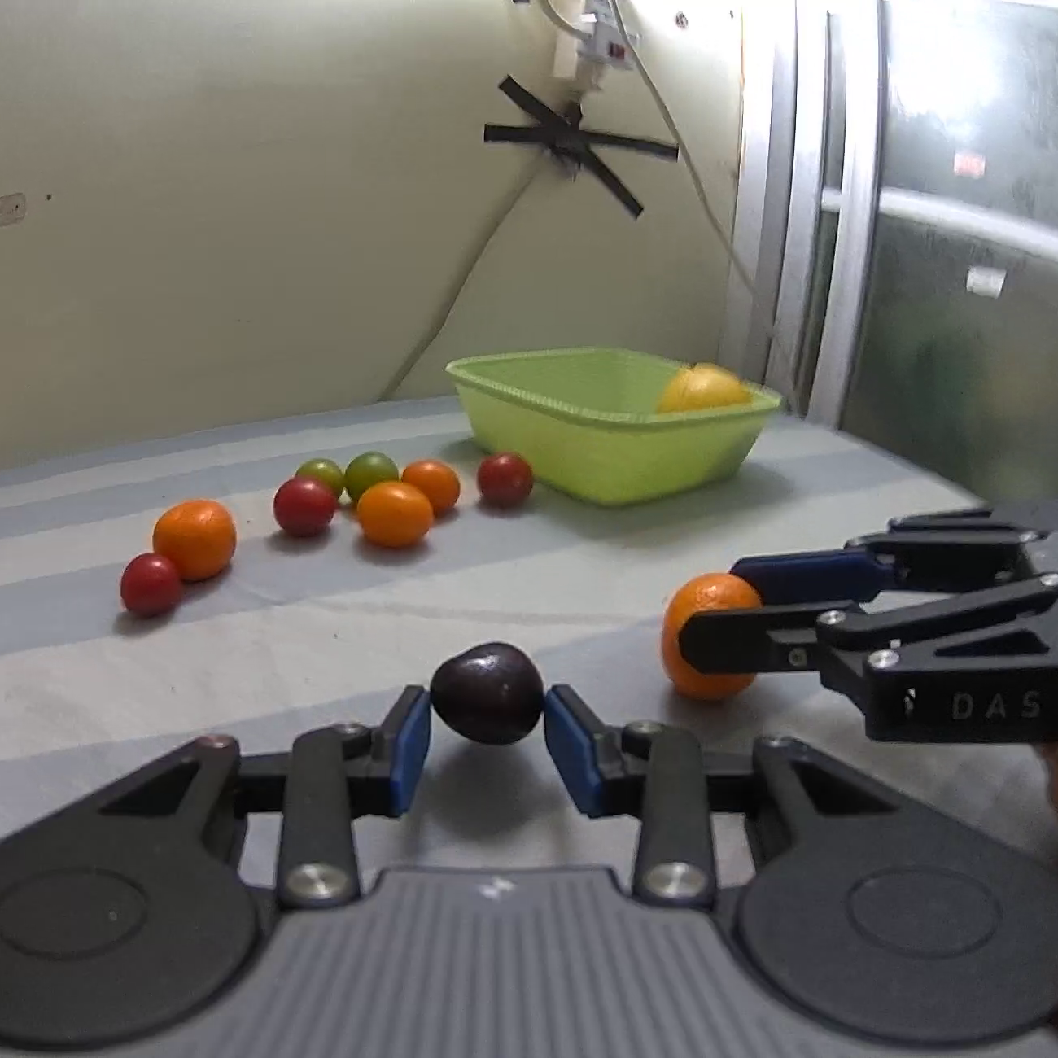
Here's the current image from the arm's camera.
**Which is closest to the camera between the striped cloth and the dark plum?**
the dark plum

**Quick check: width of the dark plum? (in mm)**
roughly 27 mm

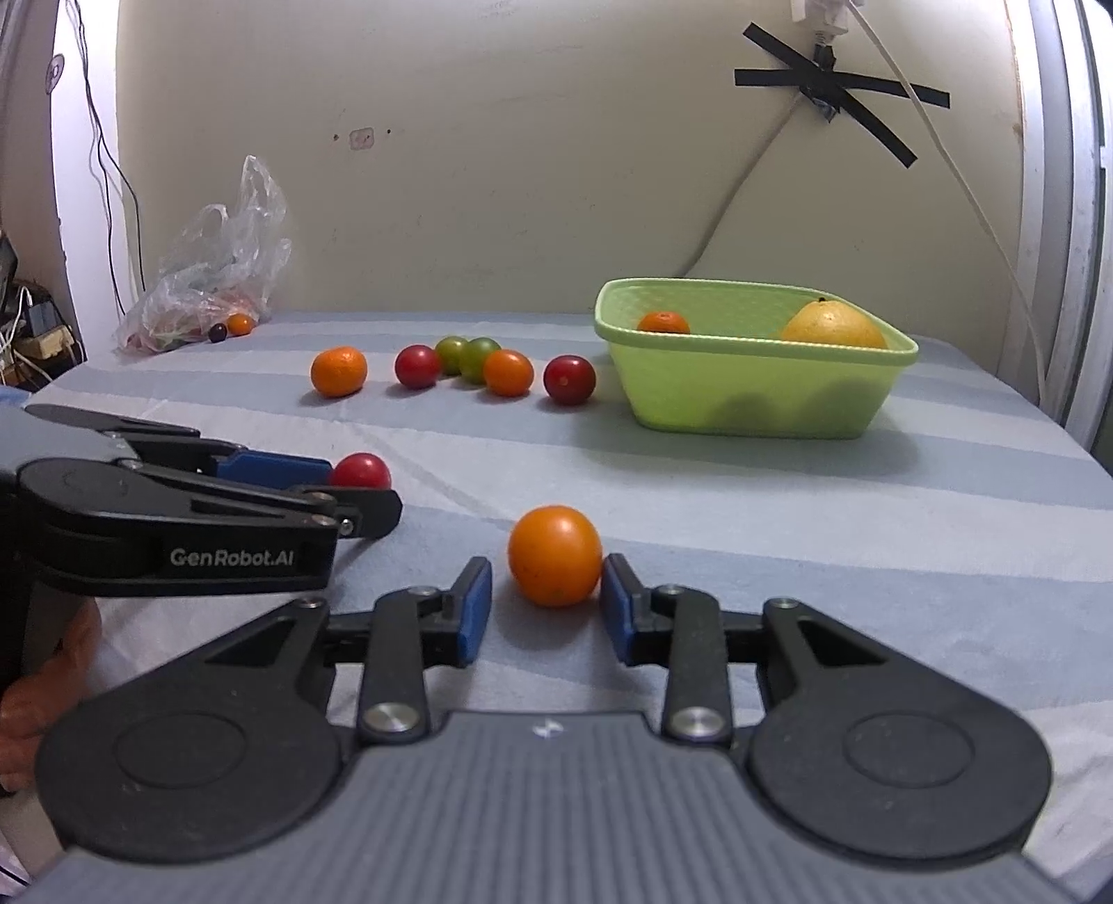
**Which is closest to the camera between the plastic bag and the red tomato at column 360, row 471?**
the red tomato

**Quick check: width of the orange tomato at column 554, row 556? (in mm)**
roughly 27 mm

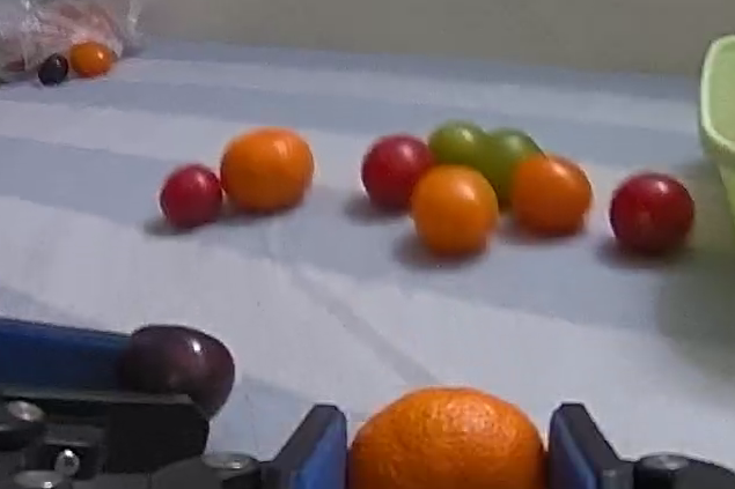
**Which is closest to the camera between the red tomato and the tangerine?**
the red tomato

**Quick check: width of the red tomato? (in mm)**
roughly 30 mm

